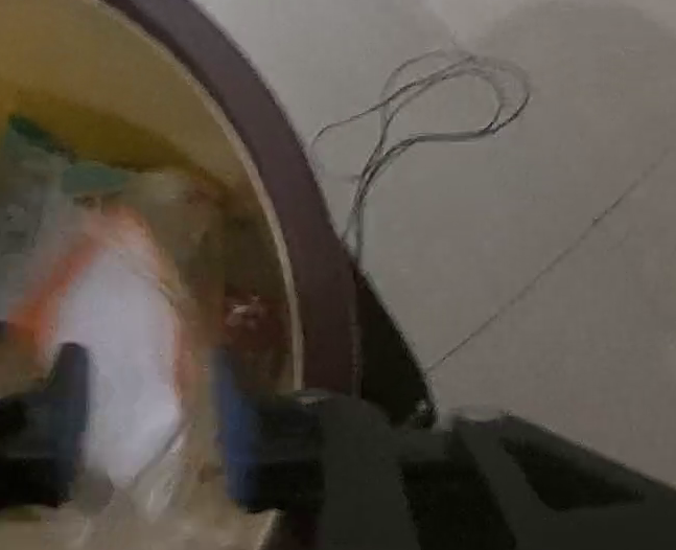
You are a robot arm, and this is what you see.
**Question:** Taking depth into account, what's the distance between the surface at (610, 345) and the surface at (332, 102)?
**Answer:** 33.9 centimeters.

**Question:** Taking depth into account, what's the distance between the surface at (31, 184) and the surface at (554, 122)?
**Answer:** 50.8 centimeters.

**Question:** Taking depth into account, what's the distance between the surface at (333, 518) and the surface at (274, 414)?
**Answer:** 3.0 centimeters.

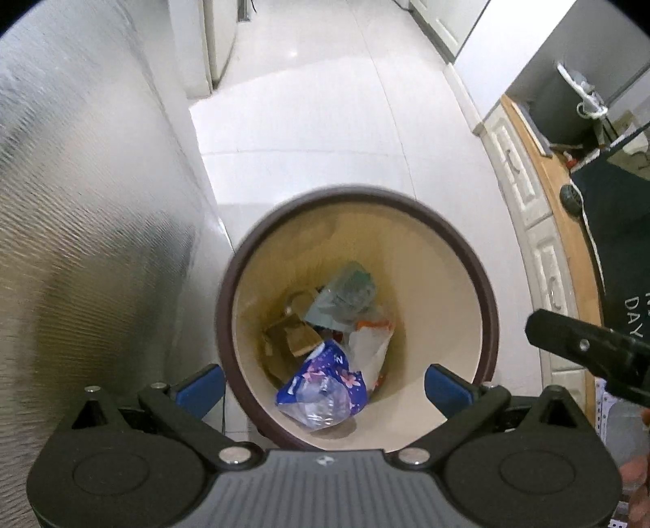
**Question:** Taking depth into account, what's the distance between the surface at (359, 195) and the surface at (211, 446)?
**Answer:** 23.8 centimeters.

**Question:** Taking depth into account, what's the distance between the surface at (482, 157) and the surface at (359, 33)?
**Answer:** 92.5 centimeters.

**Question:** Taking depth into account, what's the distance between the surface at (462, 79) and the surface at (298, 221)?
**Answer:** 134.5 centimeters.

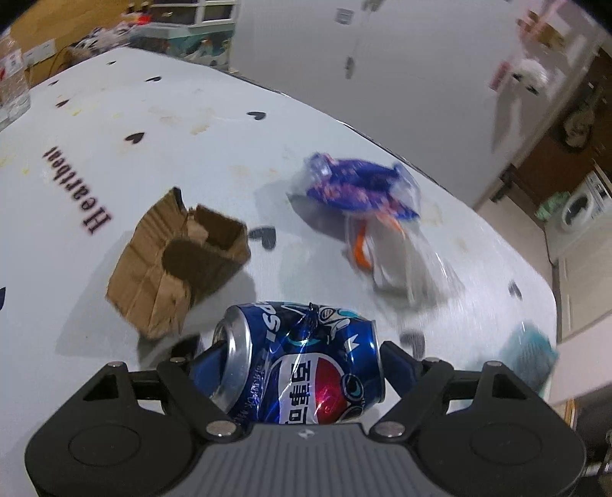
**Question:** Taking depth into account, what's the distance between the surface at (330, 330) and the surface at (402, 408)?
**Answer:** 7.0 centimeters.

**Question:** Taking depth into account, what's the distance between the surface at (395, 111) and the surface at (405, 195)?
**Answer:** 69.0 centimeters.

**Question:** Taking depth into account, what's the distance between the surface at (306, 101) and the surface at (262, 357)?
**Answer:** 103.5 centimeters.

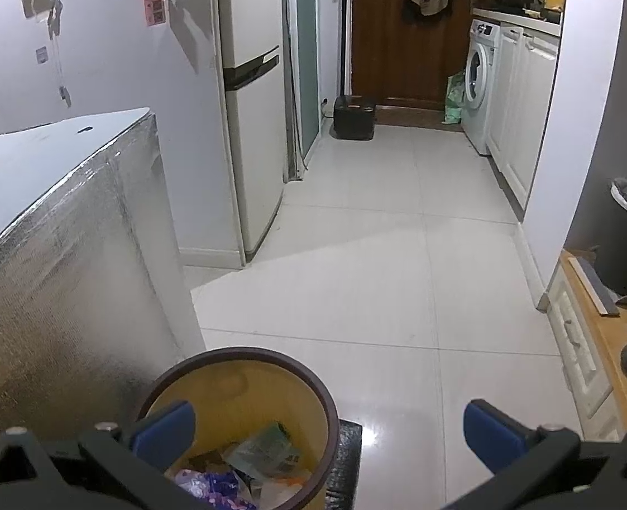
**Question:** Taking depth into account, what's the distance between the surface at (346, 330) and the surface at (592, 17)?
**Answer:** 122.0 centimeters.

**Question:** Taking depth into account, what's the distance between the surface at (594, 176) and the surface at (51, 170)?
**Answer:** 121.6 centimeters.

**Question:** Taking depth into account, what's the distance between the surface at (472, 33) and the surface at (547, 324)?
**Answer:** 199.6 centimeters.

